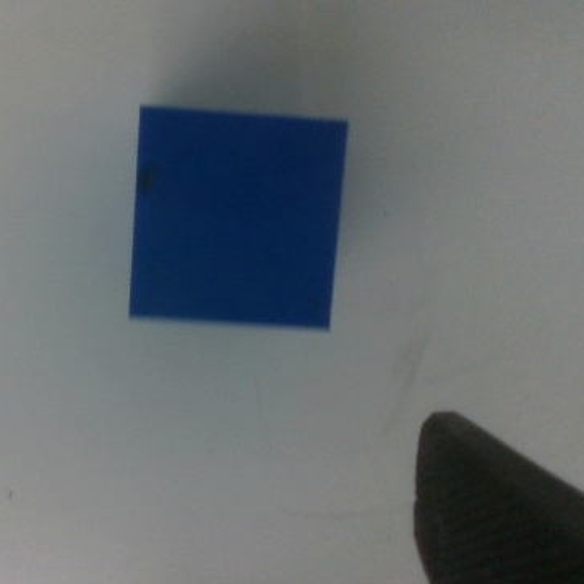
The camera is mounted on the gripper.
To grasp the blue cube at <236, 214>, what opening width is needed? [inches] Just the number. 1.9
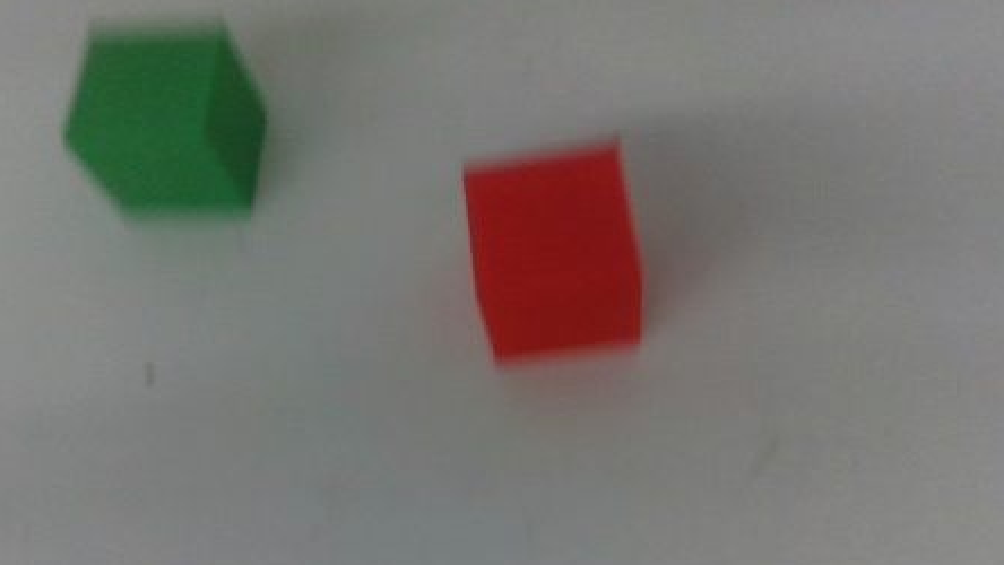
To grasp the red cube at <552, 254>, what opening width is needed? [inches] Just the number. 1.9
